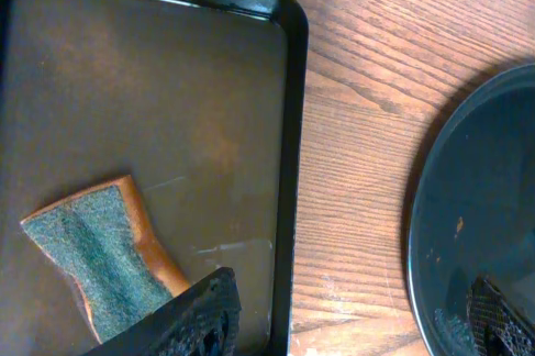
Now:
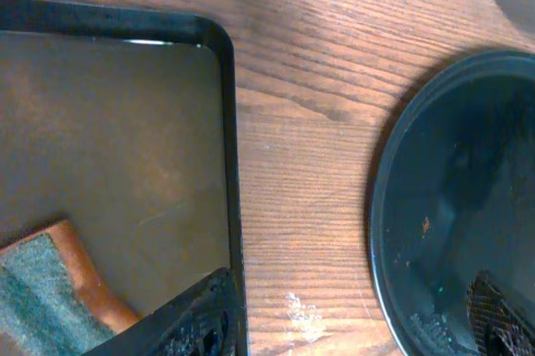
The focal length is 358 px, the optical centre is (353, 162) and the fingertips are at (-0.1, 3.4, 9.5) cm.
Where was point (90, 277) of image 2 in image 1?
[147, 233]
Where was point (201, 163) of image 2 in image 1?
[259, 137]
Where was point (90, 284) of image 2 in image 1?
[146, 239]
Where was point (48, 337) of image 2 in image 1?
[108, 285]
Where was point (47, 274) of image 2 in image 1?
[114, 224]
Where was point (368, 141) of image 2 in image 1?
[415, 135]
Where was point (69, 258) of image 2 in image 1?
[132, 212]
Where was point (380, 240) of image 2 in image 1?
[416, 233]
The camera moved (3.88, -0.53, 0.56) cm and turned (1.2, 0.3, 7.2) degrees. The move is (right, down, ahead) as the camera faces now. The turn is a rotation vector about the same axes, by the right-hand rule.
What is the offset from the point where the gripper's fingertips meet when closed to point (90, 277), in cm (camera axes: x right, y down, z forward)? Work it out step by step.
Match in image 1: (147, 233)
Lens distortion: small
Corrected for the turn = (147, 233) rotated by (-1.2, -0.3, -7.2) degrees = (155, 267)
Shift in x = 155 - 90 = 65 px
Pixels from centre = 155 - 353 = -198 px
Depth = (focal length × move right - pixels from centre × move ahead) / shift = (358 × 3.88 - (-198) × 0.56) / 65 = (1389.04 - (-110.88)) / 65 = 1499.92 / 65 = 23.1 cm
Right of the camera ≈ -17.2 cm
Down from the camera ≈ 7.5 cm
Offset = (right, down, depth) - fingertips = (-17.2, 7.5, 23.1) - (-0.1, 3.4, 9.5) = (-17.1, 4.1, 13.6) cm
Would the fingertips close on that exact spot? no
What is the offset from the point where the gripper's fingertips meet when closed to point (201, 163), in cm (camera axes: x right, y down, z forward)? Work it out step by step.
Match in image 1: (259, 137)
Lens distortion: small
Corrected for the turn = (259, 137) rotated by (-1.2, -0.3, -7.2) degrees = (255, 157)
Shift in x = 255 - 201 = 54 px
Pixels from centre = 255 - 353 = -98 px
Depth = (focal length × move right - pixels from centre × move ahead) / shift = (358 × 3.88 - (-98) × 0.56) / 54 = (1389.04 - (-54.88)) / 54 = 1443.92 / 54 = 26.7 cm
Right of the camera = (x - centre x) × depth / focal length = (201 - 353) × 26.7 / 358 = -11.3 cm
Down from the camera = (y - centre y) × depth / focal length = (163 - 162) × 26.7 / 358 = 0.1 cm
Offset = (right, down, depth) - fingertips = (-11.3, 0.1, 26.7) - (-0.1, 3.4, 9.5) = (-11.2, -3.3, 17.2) cm
Would the fingertips close on that exact spot? no
